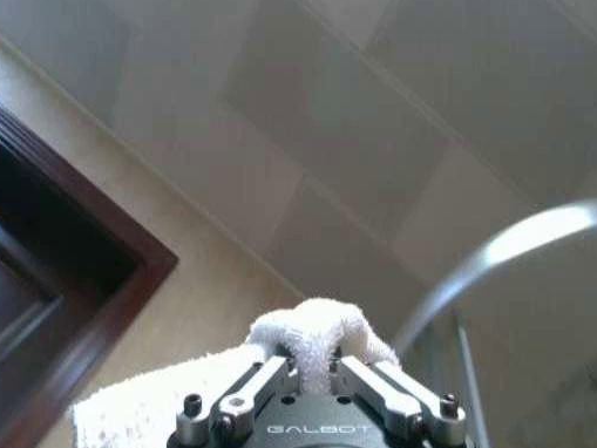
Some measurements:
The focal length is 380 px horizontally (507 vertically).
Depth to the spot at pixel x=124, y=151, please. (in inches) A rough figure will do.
50 inches.

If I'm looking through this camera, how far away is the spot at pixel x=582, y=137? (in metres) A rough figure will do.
0.95 metres.

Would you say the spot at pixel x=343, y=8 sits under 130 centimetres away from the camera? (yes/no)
Yes.

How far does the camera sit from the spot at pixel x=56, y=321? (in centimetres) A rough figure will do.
92 centimetres.

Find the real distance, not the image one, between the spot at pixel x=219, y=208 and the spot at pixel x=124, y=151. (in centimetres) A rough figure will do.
35 centimetres.

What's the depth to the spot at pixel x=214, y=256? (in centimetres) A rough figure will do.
120 centimetres.

